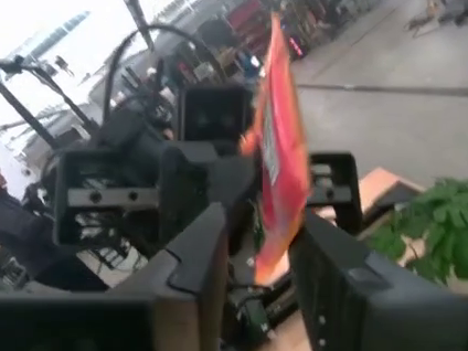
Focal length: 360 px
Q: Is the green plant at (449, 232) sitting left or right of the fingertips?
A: right
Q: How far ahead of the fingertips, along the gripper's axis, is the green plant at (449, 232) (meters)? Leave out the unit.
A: 0.204
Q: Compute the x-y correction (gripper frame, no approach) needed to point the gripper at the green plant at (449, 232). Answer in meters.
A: right 0.204 / down 0.127
